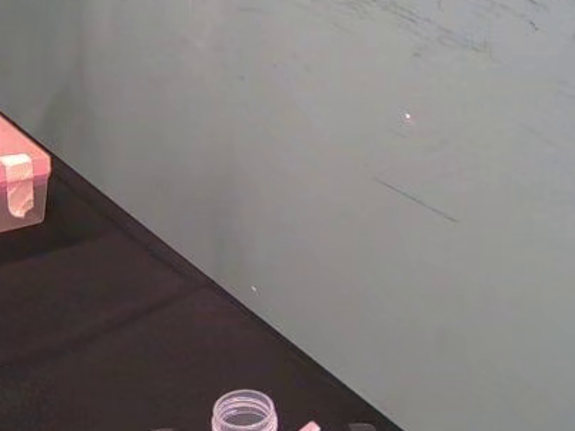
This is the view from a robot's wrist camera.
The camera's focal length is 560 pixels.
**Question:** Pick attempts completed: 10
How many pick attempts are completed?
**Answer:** 10 pick attempts have been completed.

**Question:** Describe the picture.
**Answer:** A black surface runs along a scuffed grey wall or panel, with a pink-topped container at the left edge and a clear round jar at the bottom.

**Question:** Which is at a greater distance from the camera, the point at (245, 427) or point (143, 356)?
**Answer:** point (143, 356)

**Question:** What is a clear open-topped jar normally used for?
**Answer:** It is normally used for holding or storing small things or liquids.

**Question:** distance camera point (276, 316)
(in centimetres) Leave out the unit.
**Answer:** 87.3

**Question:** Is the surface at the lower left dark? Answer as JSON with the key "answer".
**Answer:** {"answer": "yes"}

